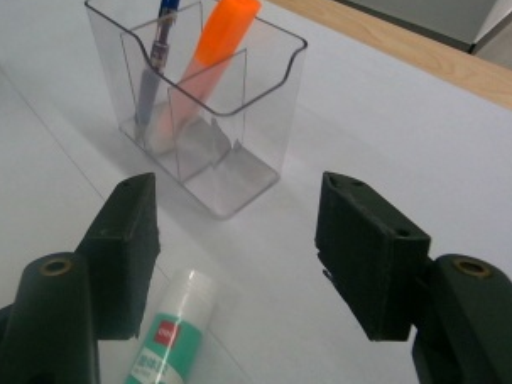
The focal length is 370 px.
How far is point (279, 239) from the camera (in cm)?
22.6
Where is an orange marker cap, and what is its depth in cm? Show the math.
Location: (234, 12)
Endpoints: (208, 18), (241, 38)
Apparent size = sqrt((241 - 208)^2 + (38 - 18)^2) = 39 px
Real size: about 2.1 cm
Distance from the camera = focal length * real size / apparent size = 370 * 2.1 / 39 = 19.9 cm
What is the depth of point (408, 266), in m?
0.071
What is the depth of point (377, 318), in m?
0.075
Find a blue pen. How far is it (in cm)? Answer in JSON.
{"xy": [139, 120], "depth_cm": 25.0}
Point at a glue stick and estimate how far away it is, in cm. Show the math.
Location: (168, 352)
Endpoints: (152, 323), (197, 343)
Apparent size = sqrt((197 - 152)^2 + (343 - 323)^2) = 49 px
Real size: about 2.3 cm
Distance from the camera = focal length * real size / apparent size = 370 * 2.3 / 49 = 17.4 cm
